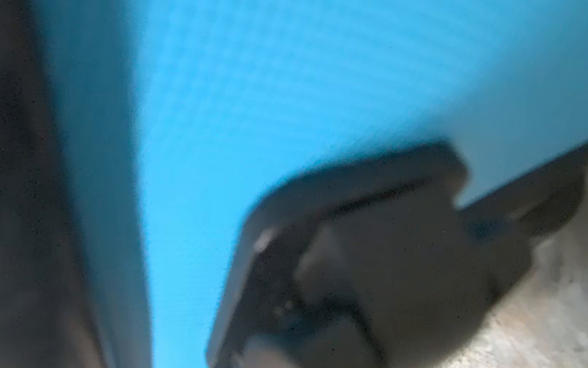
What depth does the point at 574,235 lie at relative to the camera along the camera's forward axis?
9.9cm

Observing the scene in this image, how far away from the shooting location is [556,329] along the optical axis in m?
0.106

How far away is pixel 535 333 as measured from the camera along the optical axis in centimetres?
11.2

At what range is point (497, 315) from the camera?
4.81 inches
